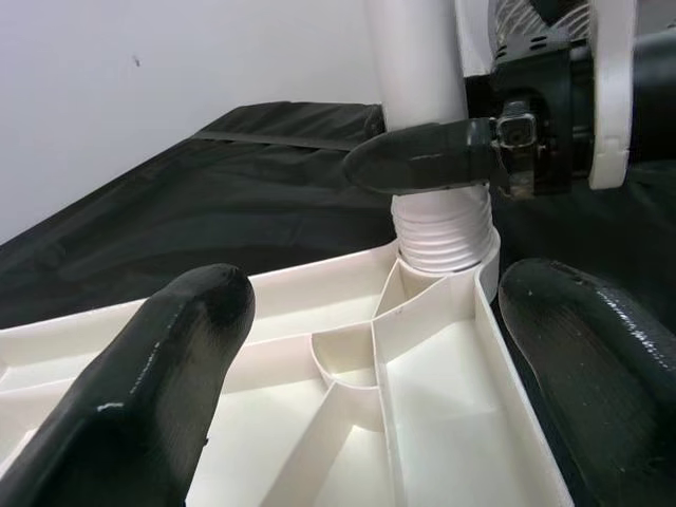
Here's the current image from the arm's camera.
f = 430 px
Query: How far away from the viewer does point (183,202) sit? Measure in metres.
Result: Roughly 0.421 metres from the viewpoint.
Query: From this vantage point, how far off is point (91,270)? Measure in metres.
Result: The depth is 0.361 metres.
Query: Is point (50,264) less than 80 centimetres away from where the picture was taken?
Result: yes
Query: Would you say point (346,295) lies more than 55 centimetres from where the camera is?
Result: no
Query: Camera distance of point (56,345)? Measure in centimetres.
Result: Close to 27.2 centimetres.
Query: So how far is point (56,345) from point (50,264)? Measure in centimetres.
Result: Just about 15.1 centimetres.
